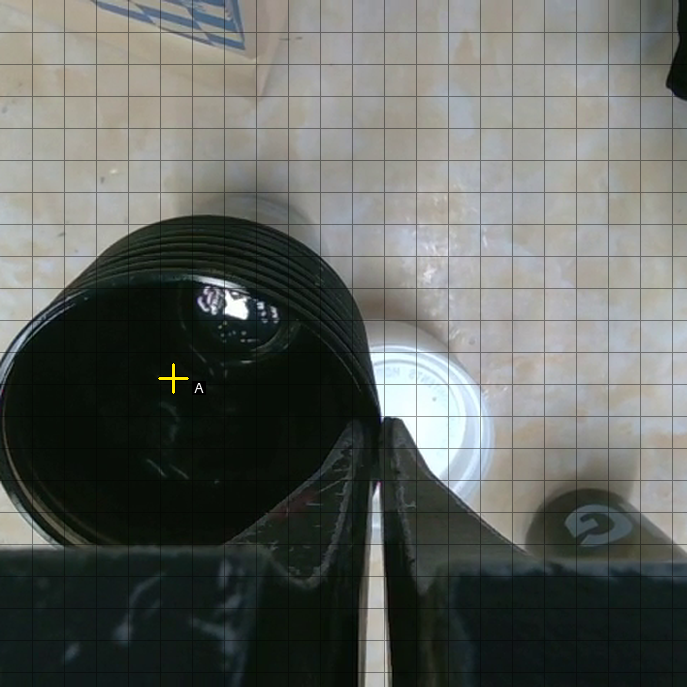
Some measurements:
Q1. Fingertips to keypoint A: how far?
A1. I'd put it at 8.0 centimetres.

